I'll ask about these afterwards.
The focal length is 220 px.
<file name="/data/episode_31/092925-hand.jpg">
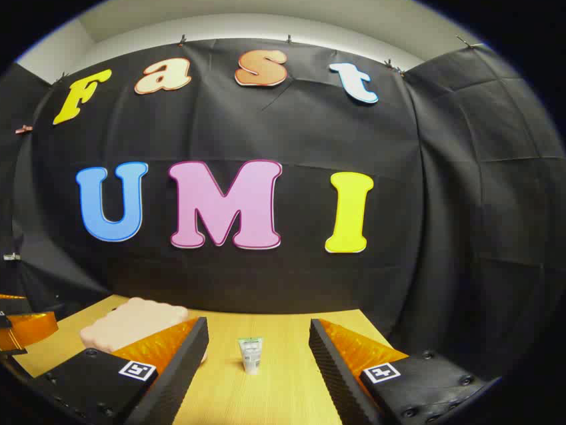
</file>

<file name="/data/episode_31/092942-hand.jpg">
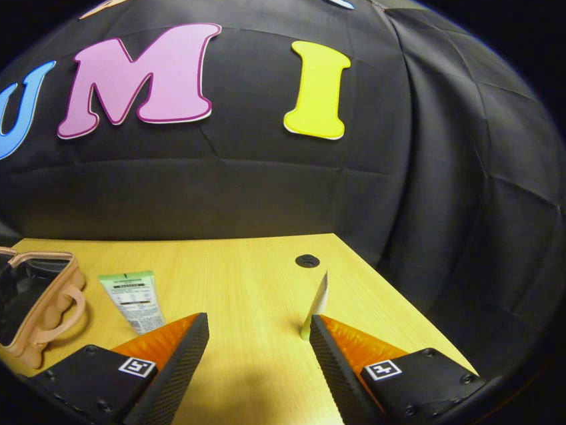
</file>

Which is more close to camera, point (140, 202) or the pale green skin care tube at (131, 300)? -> the pale green skin care tube at (131, 300)
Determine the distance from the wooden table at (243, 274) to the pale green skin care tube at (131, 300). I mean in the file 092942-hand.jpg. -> ~0.267 meters
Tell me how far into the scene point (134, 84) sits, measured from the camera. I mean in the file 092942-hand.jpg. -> ~0.273 meters
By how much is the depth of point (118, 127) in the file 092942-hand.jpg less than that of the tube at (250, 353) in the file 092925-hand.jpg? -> 0.059 meters
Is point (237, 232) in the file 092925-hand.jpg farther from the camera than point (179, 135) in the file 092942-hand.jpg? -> yes
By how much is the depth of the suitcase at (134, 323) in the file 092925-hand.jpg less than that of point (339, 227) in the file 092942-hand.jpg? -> 0.267 meters
